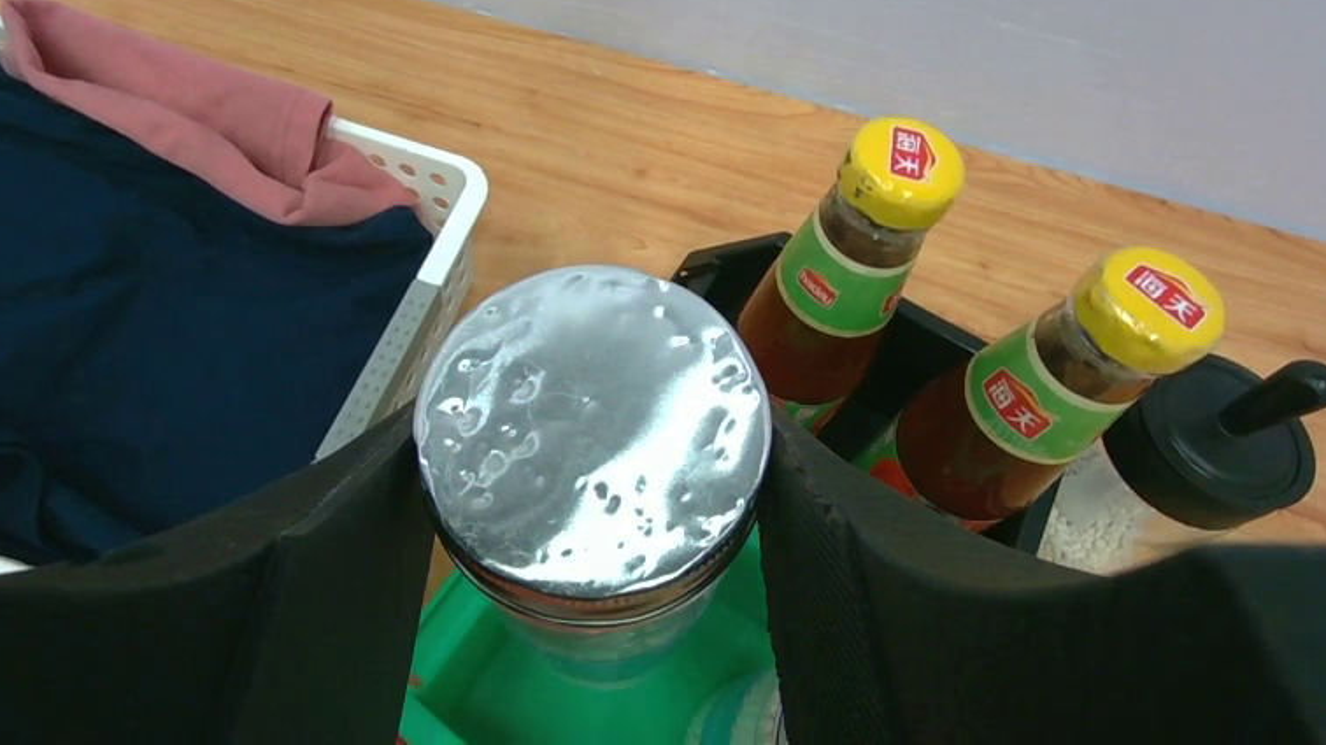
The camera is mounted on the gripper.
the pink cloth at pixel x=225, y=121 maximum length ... 18.4 centimetres.
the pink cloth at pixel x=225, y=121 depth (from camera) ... 33.0 centimetres.
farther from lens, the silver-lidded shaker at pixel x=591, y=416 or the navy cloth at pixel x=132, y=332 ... The navy cloth.
